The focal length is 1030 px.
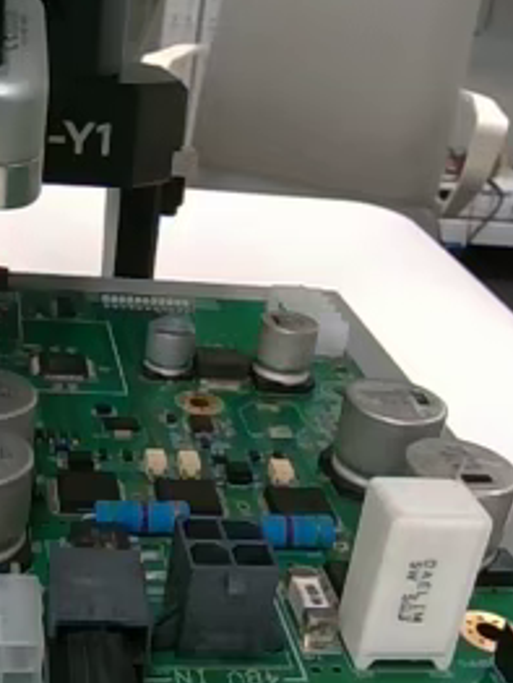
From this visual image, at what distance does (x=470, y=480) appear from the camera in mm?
155

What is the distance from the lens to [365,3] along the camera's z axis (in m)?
1.755

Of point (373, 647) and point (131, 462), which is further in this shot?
point (131, 462)

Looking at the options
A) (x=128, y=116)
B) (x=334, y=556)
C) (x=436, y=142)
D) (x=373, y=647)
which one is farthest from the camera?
(x=436, y=142)

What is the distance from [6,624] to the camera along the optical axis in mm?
119

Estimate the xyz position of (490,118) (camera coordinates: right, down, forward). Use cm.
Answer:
(34.5, -33.1, 159.9)

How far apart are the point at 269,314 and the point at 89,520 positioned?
0.255 ft

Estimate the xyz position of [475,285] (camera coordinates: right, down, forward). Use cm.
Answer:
(15.3, -3.9, 75.7)

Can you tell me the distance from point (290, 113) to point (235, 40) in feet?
0.499

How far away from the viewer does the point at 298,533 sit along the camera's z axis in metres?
0.157

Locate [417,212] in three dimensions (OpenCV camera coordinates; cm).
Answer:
(26.6, -21.5, 178.0)

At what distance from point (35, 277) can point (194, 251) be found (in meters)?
0.491

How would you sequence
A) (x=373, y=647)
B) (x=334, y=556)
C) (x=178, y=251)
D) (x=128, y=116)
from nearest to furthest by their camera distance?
(x=373, y=647)
(x=334, y=556)
(x=128, y=116)
(x=178, y=251)

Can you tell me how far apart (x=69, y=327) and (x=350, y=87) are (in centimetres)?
158.9

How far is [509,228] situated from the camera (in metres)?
2.913

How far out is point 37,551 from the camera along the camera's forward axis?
0.482 feet

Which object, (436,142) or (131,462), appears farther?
(436,142)

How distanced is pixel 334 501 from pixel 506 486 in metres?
0.030

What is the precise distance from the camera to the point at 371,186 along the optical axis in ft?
5.790

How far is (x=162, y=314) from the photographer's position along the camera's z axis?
0.785 feet

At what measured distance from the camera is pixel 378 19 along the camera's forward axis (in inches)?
69.12

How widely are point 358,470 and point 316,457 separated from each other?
0.044 ft

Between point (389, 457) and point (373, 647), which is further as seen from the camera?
point (389, 457)
